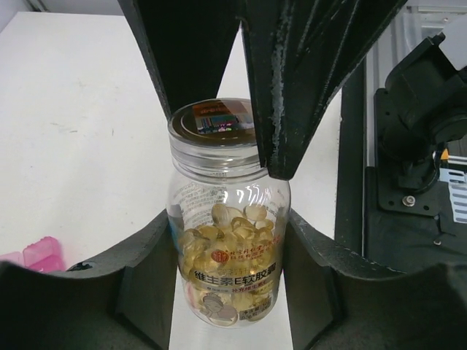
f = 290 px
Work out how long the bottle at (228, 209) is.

The estimated length of the bottle at (228, 209) is 98 mm.

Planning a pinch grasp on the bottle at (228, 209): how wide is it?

Measured across, the bottle at (228, 209) comes to 48 mm.

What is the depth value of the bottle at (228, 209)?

Seen from the camera, the bottle at (228, 209) lies at a depth of 102 mm.

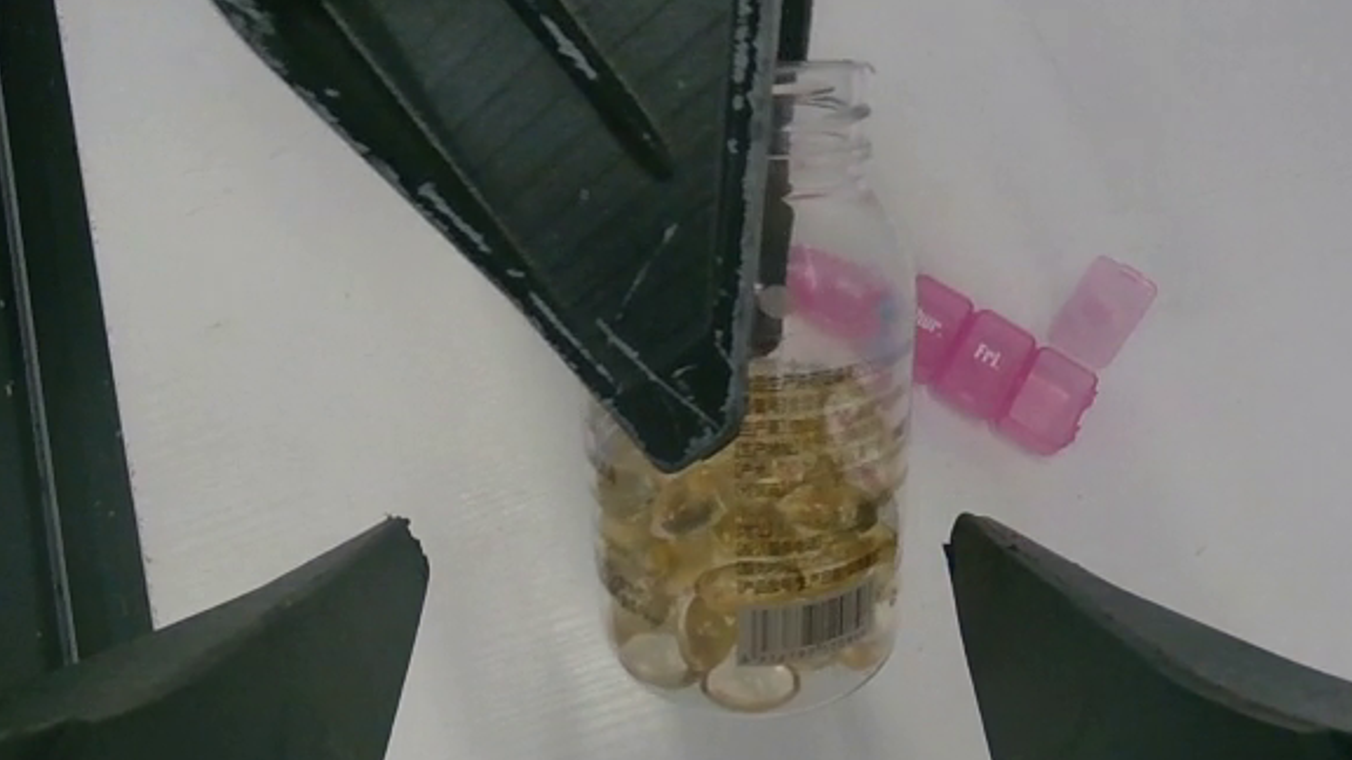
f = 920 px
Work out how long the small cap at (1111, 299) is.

The estimated length of the small cap at (1111, 299) is 39 mm.

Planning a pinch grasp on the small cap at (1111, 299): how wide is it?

Measured across, the small cap at (1111, 299) comes to 26 mm.

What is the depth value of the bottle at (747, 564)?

Seen from the camera, the bottle at (747, 564) lies at a depth of 128 mm.

